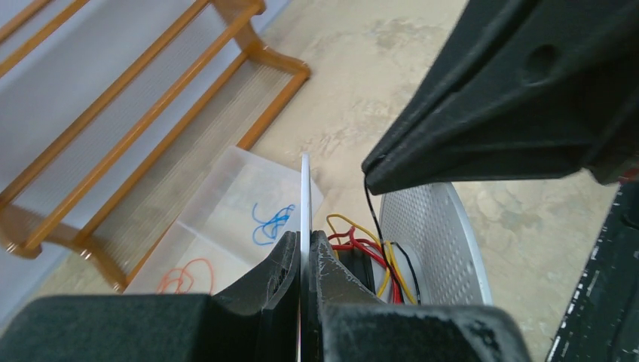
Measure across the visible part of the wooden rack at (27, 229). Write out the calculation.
Real span ≈ 49.0 cm
Edge pixels: (58, 244), (263, 43)
Span in the image = √((263 - 58)² + (244 - 43)²) = 287 px
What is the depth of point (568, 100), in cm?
10.1
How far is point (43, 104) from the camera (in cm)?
49.9
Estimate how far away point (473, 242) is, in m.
0.12
